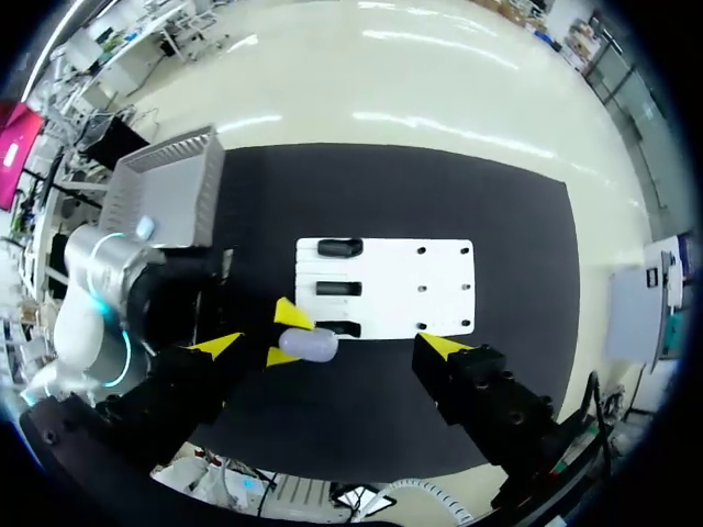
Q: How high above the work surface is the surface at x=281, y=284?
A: 0 millimeters
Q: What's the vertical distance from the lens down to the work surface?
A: 361 millimeters
